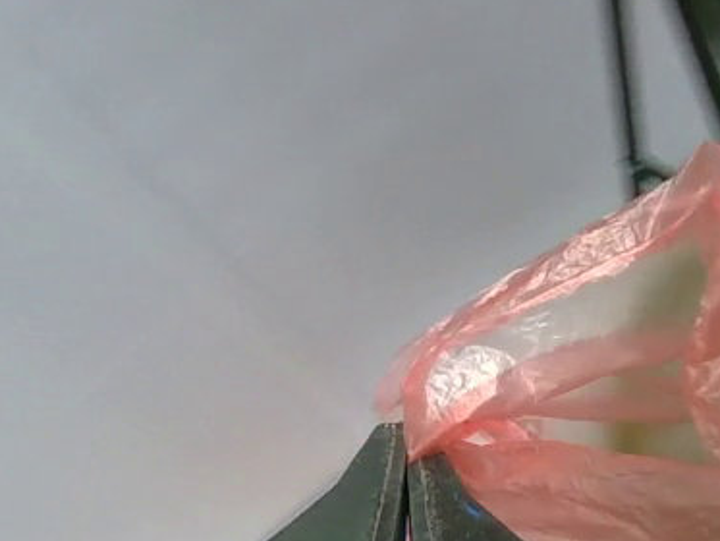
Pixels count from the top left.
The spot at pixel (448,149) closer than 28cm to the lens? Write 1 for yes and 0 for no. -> 0
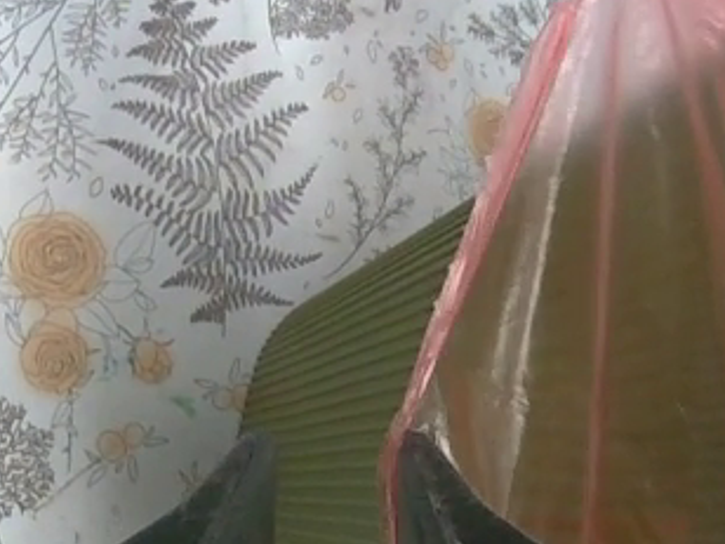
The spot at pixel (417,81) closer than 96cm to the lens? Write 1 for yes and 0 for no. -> 1
